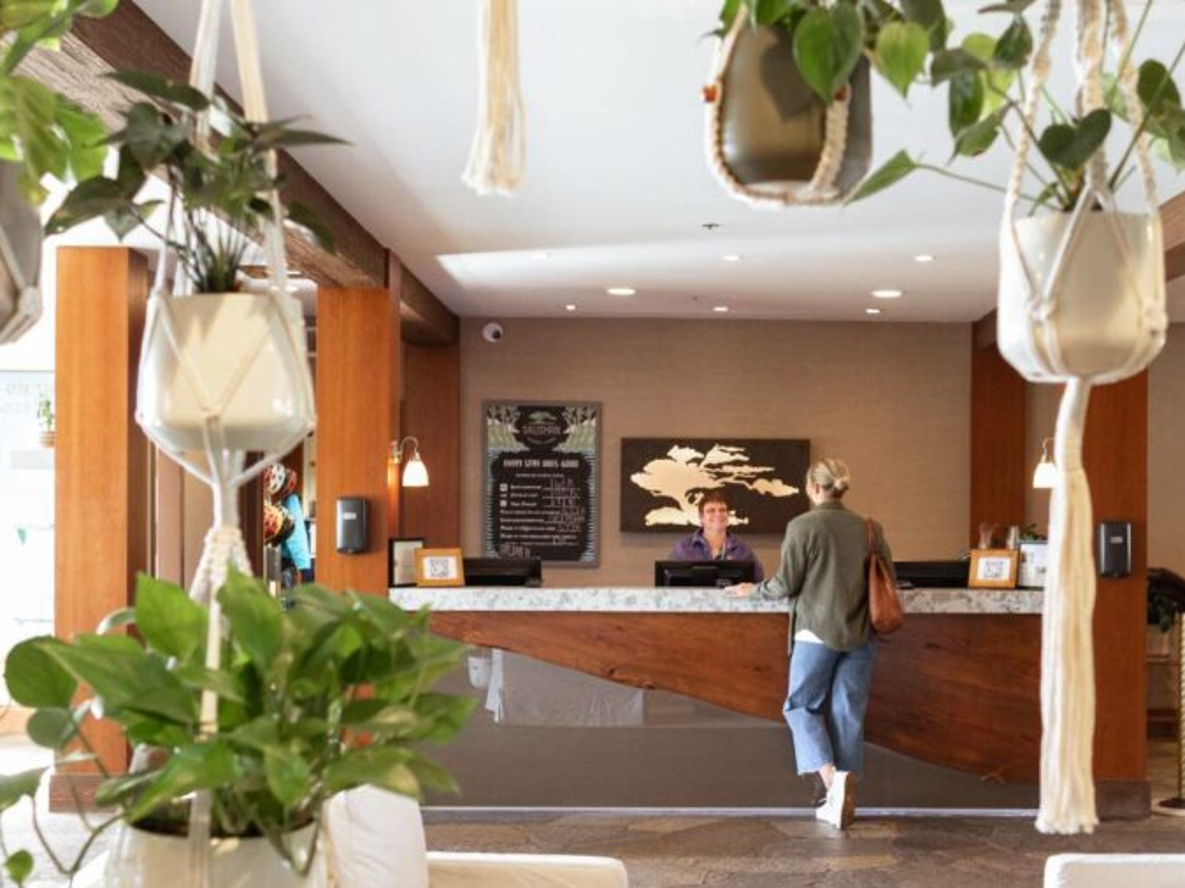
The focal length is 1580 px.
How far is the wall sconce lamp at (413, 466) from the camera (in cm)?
884.4
